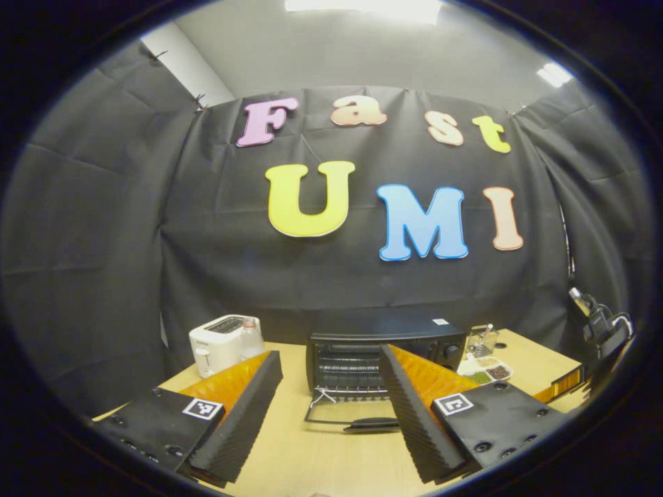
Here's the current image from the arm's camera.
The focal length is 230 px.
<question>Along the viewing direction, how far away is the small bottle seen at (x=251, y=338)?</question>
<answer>18.5 inches.</answer>
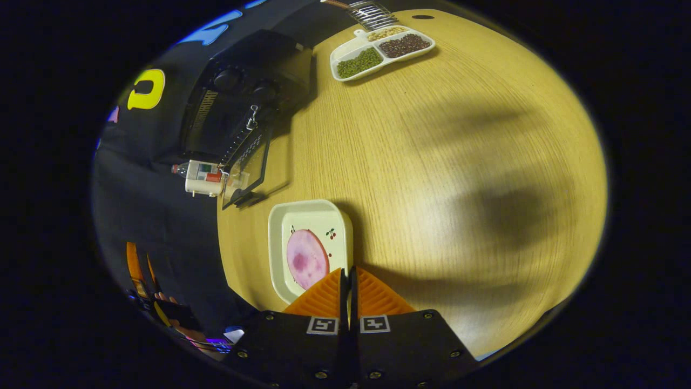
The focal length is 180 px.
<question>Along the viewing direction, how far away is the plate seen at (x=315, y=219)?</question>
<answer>7.1 inches.</answer>
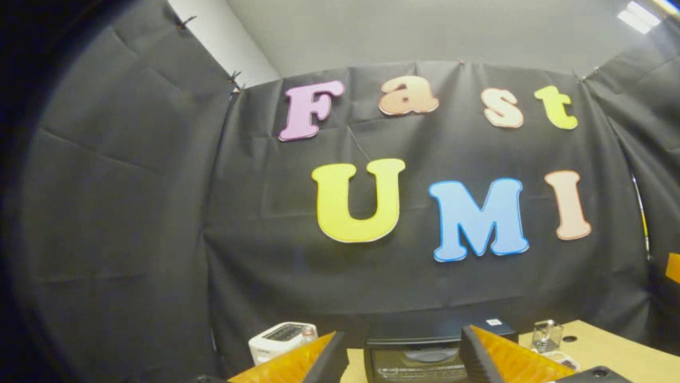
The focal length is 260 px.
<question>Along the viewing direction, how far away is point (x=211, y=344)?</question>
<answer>30.3 inches.</answer>
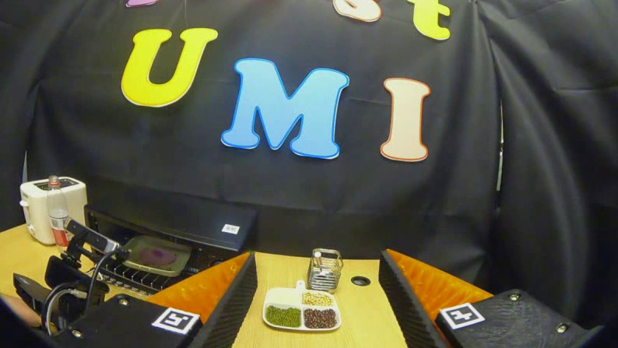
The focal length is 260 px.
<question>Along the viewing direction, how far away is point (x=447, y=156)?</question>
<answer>28.1 inches.</answer>
